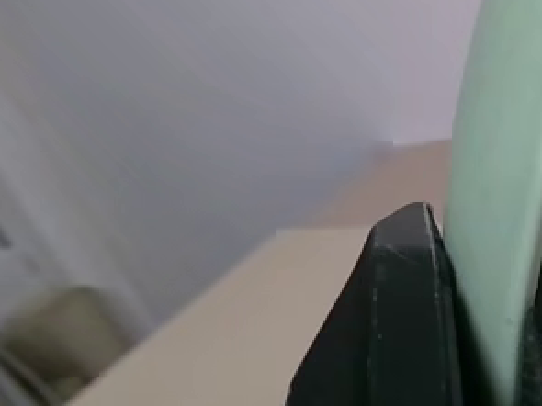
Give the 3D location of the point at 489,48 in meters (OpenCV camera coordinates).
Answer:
(0.022, -0.015, 0.069)

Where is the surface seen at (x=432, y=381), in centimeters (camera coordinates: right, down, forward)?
(1.3, 1.5, 5.9)

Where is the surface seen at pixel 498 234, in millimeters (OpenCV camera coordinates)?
(21, 3, 64)

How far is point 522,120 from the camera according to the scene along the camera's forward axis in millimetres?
61

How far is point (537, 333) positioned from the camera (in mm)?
62

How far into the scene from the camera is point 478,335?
66mm

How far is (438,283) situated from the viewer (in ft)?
0.221

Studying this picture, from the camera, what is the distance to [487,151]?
0.215 feet

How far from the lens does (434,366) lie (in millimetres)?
60

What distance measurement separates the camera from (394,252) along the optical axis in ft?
0.236

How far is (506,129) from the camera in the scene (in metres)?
0.063

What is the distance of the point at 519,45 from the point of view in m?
0.063
